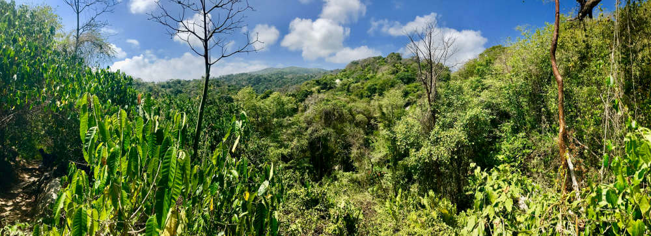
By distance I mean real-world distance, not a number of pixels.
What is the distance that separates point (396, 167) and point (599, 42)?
7.38m

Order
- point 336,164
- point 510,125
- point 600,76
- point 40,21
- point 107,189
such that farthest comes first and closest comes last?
point 336,164
point 40,21
point 510,125
point 600,76
point 107,189

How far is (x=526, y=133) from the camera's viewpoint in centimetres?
848

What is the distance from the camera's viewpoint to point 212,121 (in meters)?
10.1

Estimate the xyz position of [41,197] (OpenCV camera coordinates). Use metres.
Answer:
(-7.32, 2.04, 6.55)

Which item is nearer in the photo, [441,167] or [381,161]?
[441,167]

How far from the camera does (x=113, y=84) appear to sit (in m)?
7.69

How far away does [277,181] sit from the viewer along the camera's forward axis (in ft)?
6.39

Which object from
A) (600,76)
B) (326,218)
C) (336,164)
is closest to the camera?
(326,218)

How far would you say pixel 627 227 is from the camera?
1.31 m

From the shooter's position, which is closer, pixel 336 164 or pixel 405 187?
pixel 405 187

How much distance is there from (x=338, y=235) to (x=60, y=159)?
872 centimetres

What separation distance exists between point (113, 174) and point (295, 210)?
165 inches

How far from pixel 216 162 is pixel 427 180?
10.3m

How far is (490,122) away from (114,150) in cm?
1121

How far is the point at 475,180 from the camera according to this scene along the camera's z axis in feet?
27.5

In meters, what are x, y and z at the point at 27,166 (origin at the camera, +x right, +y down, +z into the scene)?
(-11.69, 1.90, 9.98)

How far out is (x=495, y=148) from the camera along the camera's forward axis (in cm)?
920

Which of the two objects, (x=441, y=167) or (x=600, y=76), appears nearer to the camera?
(x=600, y=76)

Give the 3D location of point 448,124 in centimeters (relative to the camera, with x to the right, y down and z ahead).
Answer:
(452, 23, 931)

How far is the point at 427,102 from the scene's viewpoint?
11.2 meters

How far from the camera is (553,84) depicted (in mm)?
8211

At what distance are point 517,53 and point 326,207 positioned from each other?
9661mm
